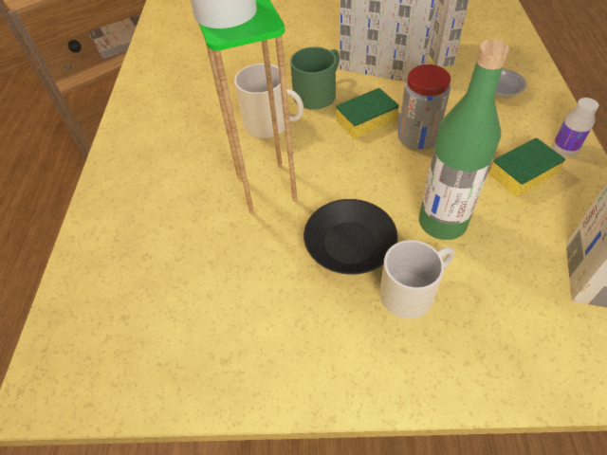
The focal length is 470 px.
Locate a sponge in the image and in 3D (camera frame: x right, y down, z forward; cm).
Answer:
(526, 166), at (35.9, -9.8, 76.1)

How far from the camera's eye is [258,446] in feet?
4.516

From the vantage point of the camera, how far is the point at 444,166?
2.027ft

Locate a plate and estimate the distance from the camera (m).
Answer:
(350,236), 0.733 m

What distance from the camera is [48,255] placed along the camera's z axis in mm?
1835

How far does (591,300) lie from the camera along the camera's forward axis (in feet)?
2.093

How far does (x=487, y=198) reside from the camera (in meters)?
0.770

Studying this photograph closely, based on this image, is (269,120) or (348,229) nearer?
(348,229)

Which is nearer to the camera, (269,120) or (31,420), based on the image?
(31,420)

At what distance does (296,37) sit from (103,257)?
2.179ft

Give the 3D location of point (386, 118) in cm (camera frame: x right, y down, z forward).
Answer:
(15.4, -20.1, 87.7)

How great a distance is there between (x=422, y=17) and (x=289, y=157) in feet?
1.272

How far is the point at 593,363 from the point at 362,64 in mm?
674

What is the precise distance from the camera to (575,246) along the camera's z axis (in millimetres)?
671

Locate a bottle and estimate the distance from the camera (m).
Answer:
[576, 128], 0.769 m

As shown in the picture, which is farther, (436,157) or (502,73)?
(502,73)

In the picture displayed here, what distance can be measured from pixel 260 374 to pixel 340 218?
27.3 centimetres

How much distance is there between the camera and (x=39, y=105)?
7.918ft

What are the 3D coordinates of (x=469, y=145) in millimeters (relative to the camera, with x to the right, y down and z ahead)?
(201, -100, 575)

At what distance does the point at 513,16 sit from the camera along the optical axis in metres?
1.093
